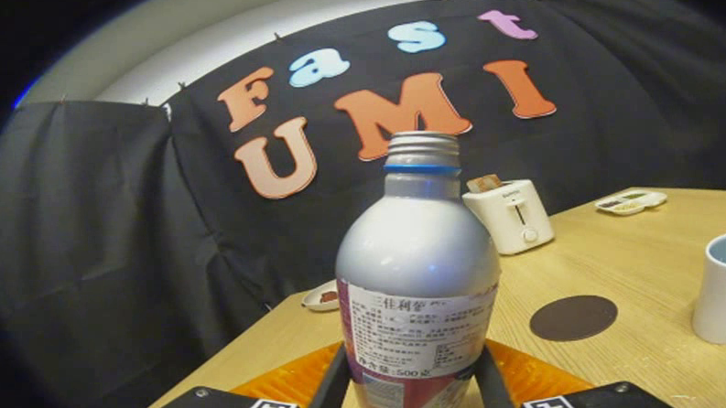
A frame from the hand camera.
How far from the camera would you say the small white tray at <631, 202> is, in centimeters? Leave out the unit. 46.5
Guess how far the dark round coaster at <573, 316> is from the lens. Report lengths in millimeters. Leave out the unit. 231
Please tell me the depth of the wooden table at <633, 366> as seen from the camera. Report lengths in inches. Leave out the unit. 4.6
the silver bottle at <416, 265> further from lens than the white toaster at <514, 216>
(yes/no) no
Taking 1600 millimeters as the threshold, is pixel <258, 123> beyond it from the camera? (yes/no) no
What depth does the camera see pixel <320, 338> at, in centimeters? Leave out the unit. 44.8
